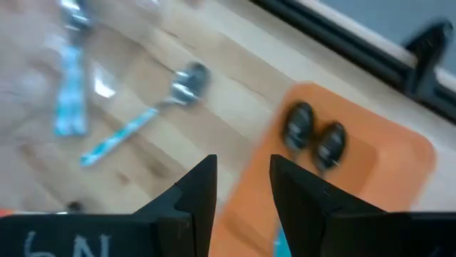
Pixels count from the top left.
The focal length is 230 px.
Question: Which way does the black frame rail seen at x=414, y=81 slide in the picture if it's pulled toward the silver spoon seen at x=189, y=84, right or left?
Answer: left

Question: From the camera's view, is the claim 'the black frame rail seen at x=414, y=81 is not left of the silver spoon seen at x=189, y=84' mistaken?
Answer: no

